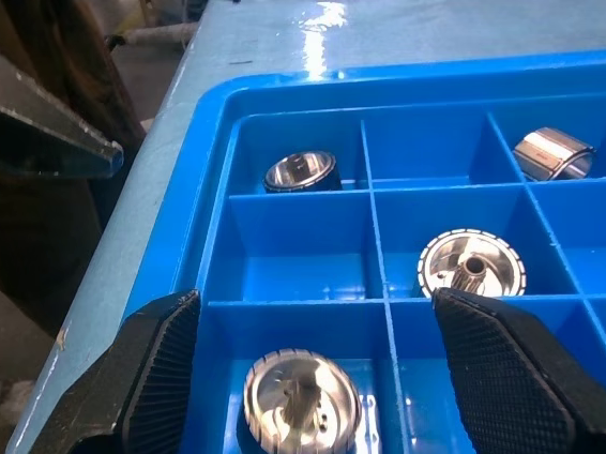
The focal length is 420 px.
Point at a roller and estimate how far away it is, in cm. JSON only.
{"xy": [298, 402], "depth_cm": 12.8}
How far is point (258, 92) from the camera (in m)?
0.184
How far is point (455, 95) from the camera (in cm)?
18.0
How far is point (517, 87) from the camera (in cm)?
17.6
